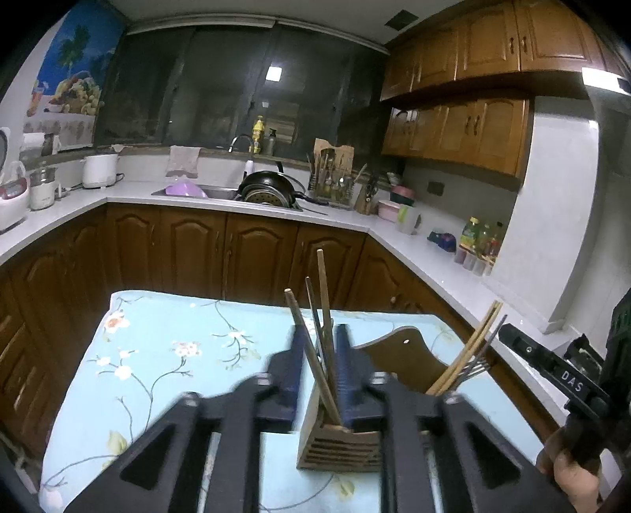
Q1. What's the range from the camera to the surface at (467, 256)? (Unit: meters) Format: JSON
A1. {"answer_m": 1.11}

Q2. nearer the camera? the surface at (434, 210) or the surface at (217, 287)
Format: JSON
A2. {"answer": "surface at (217, 287)"}

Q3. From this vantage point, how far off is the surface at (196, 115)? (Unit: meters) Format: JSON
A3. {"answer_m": 1.38}

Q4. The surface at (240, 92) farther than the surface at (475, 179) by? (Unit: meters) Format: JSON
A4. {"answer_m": 0.18}

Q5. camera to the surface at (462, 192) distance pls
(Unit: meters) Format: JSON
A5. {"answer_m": 1.30}

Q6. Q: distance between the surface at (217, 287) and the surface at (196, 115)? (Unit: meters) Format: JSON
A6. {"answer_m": 1.25}

